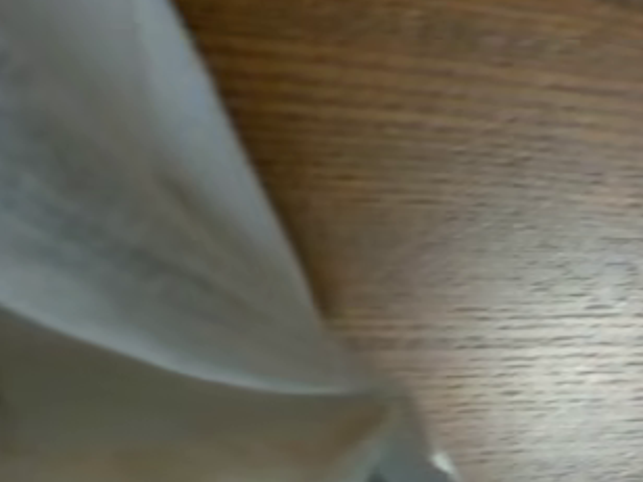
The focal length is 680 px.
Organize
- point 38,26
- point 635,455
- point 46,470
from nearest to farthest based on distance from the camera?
1. point 38,26
2. point 46,470
3. point 635,455

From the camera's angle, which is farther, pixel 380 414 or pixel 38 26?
pixel 380 414

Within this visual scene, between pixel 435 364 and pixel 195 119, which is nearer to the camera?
pixel 195 119

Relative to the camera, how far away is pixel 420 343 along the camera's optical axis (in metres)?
0.14

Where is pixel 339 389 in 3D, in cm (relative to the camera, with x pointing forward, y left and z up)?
(13.4, -0.4, -2.9)

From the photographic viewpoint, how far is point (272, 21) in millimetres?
110

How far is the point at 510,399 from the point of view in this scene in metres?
0.14

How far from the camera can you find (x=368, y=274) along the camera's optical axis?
0.13 metres

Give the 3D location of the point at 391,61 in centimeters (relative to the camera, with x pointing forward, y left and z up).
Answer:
(11.4, -1.2, 3.0)

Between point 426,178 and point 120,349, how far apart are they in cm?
6.1

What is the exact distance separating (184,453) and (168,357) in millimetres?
19

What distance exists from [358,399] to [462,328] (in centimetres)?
2.5

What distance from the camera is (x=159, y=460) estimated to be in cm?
12.9

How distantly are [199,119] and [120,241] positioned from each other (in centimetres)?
2.3

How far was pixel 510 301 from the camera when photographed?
134 mm

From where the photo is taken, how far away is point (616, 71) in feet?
0.39

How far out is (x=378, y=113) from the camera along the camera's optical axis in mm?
117

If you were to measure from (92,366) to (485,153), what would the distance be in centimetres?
7.8

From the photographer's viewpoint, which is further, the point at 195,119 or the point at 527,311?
the point at 527,311

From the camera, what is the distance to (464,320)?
13.4 centimetres

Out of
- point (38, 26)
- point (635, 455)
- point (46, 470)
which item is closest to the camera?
point (38, 26)

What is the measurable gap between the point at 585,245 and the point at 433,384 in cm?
4.3

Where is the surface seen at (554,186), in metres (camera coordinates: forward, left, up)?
(0.125, -0.045, 0.011)
